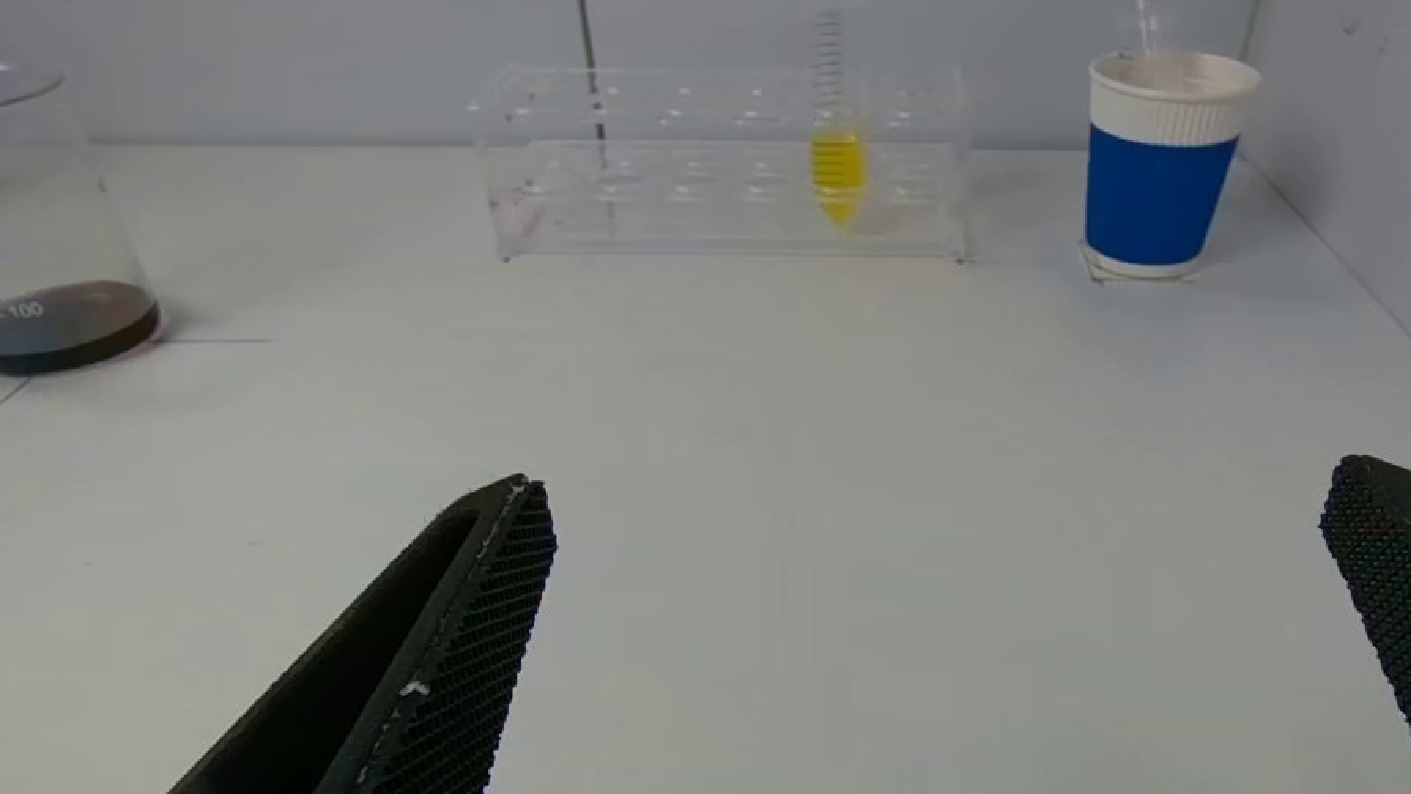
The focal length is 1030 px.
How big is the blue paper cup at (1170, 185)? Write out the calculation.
Actual span ≈ 10.9 cm
Edges: (1167, 276), (1175, 52)
Apparent span = √((1175 - 1167)² + (276 - 52)²) = 224 px
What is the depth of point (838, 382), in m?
0.423
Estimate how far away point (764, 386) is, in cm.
42.0
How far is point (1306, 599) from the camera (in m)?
0.321
